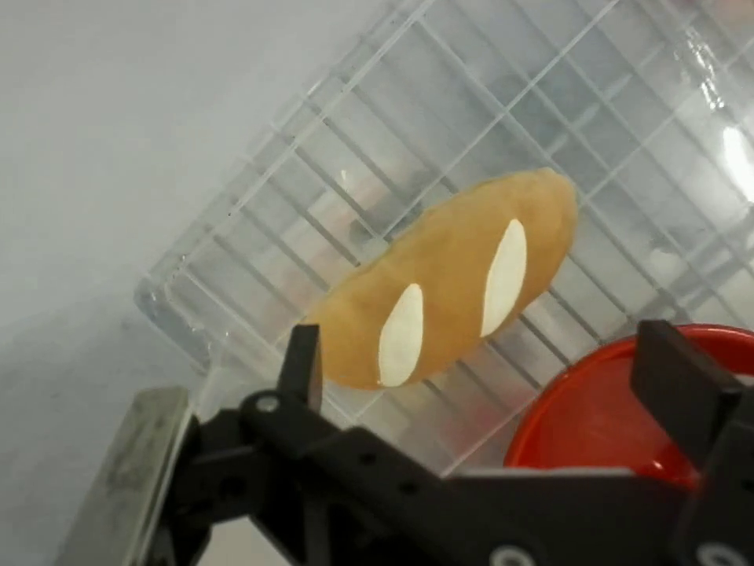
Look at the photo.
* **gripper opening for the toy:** 5.9 centimeters
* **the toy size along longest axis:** 13.7 centimeters
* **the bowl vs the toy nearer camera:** the toy
